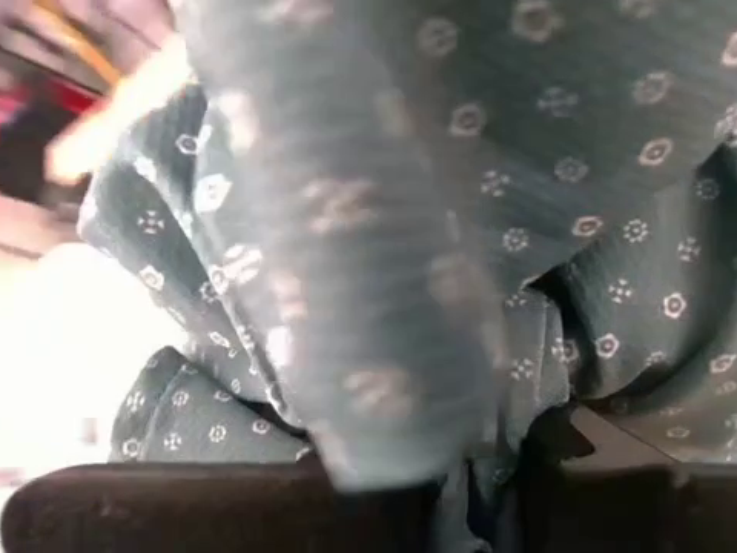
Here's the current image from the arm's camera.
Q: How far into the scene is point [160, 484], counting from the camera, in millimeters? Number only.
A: 36
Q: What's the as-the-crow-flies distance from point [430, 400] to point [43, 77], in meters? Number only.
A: 2.351
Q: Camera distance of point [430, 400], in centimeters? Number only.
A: 6.3
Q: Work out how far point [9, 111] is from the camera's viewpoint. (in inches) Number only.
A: 73.2
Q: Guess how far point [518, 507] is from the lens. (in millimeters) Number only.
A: 72
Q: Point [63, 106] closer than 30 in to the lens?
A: No
